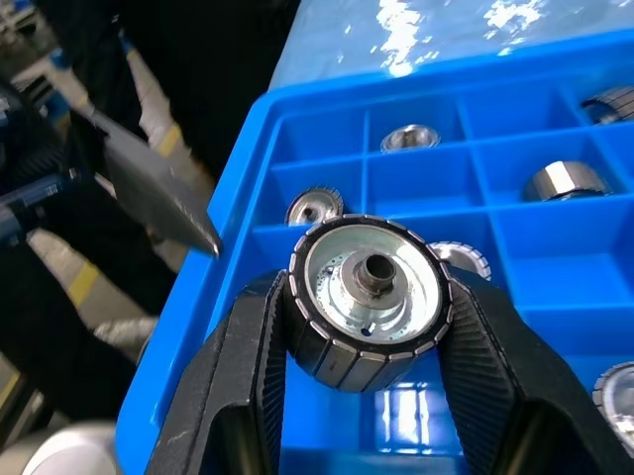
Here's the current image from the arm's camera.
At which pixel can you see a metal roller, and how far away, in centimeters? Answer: (x=367, y=298), 8.1 cm
